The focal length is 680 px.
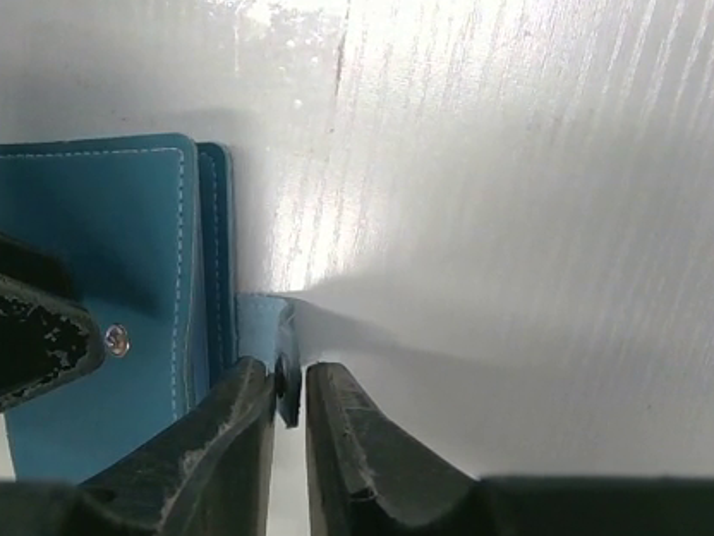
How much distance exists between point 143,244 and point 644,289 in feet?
0.387

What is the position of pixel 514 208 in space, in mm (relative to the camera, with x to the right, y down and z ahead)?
(37, -14, 163)

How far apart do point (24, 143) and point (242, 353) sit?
7.9 centimetres

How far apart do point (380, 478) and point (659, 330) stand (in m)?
0.105

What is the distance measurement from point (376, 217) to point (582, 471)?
8.2cm

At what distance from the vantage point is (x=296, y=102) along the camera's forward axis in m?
0.169

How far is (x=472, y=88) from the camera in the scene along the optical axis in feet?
0.522

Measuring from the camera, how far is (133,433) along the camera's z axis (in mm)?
171

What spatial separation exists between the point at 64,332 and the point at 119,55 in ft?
0.265

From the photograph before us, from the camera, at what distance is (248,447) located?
9.5 centimetres

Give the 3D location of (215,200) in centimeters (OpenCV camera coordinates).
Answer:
(-3.6, -1.7, 17.1)

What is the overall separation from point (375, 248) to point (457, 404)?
46 millimetres

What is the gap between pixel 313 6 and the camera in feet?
0.535

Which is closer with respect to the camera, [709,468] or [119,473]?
[119,473]

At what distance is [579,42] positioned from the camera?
0.152m

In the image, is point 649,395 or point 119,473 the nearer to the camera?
point 119,473

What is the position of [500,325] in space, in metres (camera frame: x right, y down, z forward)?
(0.035, 0.014, 0.169)

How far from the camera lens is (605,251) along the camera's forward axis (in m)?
0.160

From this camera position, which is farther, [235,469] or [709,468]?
[709,468]

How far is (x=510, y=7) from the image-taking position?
0.505ft

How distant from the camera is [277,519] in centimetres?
19.5
